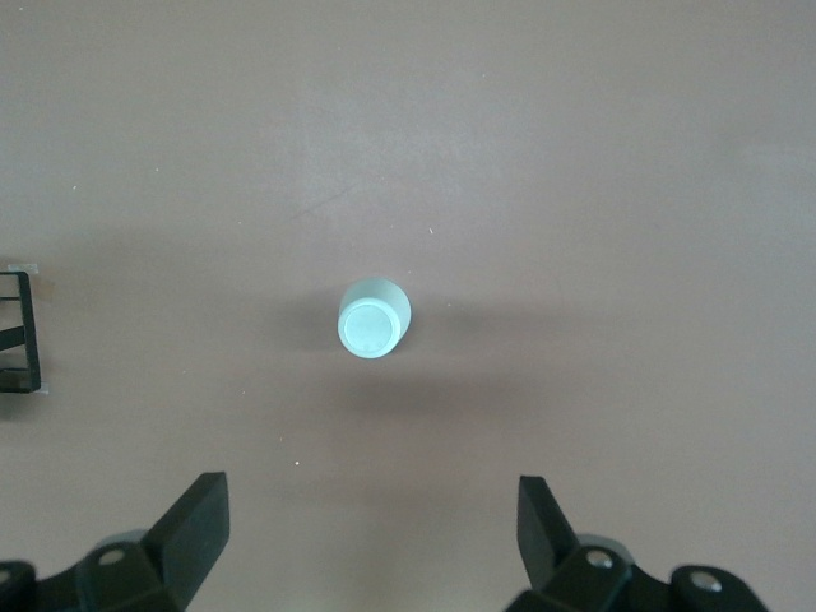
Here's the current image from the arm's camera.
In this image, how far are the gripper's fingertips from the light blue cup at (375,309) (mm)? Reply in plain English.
Distance from the fingertips to the light blue cup at (375,309): 284 millimetres.
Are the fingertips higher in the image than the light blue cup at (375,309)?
No.
